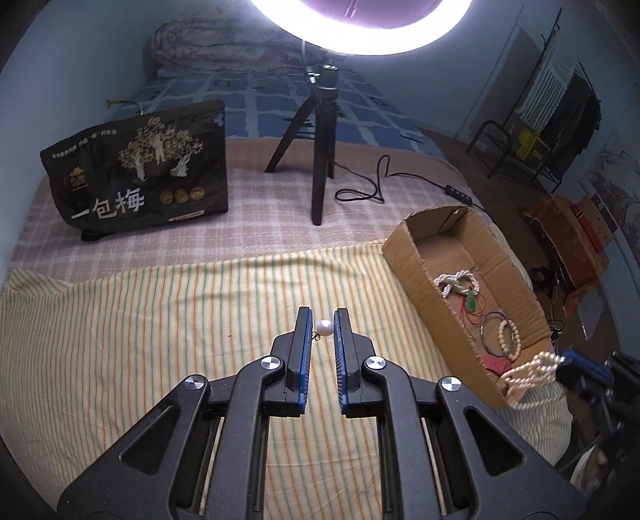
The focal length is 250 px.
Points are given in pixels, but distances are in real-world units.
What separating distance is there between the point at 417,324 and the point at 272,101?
661mm

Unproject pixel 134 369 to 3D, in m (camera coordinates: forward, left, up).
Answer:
(0.167, 0.179, -0.112)

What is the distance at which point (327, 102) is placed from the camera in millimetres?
248

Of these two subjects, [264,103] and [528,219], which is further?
[528,219]

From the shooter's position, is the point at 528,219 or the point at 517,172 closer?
the point at 528,219

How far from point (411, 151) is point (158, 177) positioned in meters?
0.542

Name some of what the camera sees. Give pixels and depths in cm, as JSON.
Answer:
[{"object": "small white pearl earring", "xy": [324, 328], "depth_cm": 12.1}, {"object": "tripod", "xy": [320, 168], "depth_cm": 30.0}, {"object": "striped yellow sheet", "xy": [160, 320], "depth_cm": 20.3}]

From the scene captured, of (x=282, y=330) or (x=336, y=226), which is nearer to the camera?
(x=282, y=330)

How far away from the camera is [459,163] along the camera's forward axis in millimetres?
1460

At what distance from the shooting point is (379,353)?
24.0 cm

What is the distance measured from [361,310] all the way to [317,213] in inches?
5.65

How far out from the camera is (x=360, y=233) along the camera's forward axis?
0.336m

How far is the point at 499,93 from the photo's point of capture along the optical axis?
1.372 m

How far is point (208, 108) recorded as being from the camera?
0.194m

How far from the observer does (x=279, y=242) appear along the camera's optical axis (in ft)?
0.968

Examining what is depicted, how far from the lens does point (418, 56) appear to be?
1.177 metres

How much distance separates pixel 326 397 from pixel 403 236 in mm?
190

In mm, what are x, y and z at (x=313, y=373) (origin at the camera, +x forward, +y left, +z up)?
(214, 7, -115)
